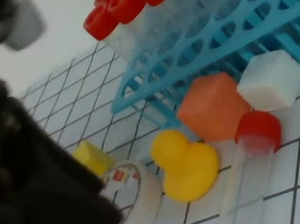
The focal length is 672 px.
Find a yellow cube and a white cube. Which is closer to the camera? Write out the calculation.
Yellow cube: pixel (94, 157), depth ≈ 54.2 cm
White cube: pixel (270, 81), depth ≈ 42.8 cm
Comparison: 42.8 < 54.2
Closer to the camera: white cube
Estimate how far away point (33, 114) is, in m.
0.78
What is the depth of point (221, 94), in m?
0.45
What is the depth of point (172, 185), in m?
0.45
